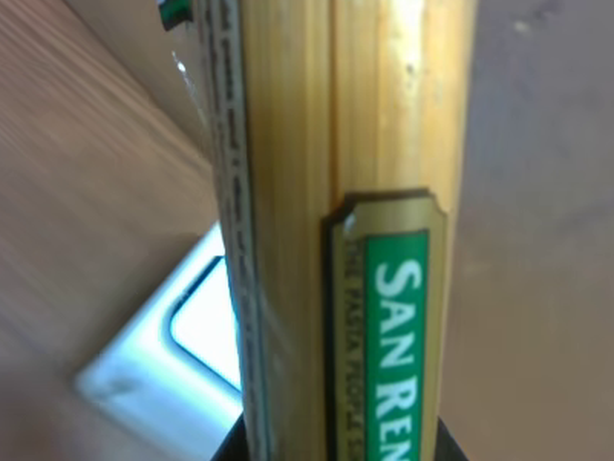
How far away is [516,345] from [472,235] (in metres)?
0.092

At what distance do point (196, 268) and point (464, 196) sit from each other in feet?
0.501

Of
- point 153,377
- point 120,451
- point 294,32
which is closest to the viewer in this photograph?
point 294,32

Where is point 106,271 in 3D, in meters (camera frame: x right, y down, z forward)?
(-0.117, 0.024, 0.300)

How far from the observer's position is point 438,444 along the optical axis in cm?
6.6

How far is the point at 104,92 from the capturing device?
34.6cm

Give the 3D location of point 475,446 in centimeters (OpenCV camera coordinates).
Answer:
(14.1, 18.0, 40.3)

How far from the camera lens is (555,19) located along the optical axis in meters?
0.206

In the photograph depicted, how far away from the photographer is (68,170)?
0.312 m

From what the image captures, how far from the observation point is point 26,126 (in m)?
0.309

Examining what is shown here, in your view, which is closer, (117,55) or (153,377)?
(153,377)

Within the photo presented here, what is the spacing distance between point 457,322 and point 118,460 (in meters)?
0.225

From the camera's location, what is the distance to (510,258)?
287 millimetres

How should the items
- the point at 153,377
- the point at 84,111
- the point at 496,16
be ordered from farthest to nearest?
the point at 84,111
the point at 153,377
the point at 496,16

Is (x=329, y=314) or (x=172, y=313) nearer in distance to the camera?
(x=329, y=314)

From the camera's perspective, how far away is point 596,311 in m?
0.277

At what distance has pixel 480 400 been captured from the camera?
37.8 cm

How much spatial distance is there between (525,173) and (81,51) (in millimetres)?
299

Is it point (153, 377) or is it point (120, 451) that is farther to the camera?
point (120, 451)

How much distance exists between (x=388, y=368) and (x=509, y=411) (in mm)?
367

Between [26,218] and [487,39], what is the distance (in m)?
0.262

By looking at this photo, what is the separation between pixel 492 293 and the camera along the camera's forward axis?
31.0cm

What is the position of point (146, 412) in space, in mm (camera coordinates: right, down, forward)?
(-86, 98, 272)
